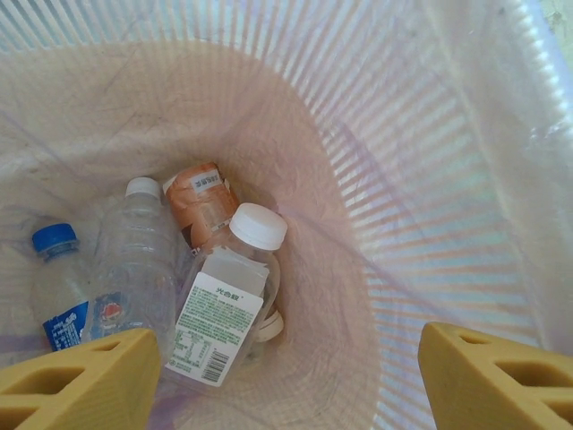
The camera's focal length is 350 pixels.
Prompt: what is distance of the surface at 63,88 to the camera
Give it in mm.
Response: approx. 175 mm

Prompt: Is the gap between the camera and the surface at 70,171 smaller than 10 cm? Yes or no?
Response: no

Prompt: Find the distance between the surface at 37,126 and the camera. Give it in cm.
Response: approx. 19.8 cm

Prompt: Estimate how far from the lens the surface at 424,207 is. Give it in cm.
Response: approx. 11.4 cm

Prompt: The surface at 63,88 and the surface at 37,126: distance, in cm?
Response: approx. 4.0 cm

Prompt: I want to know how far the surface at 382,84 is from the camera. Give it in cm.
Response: approx. 11.5 cm

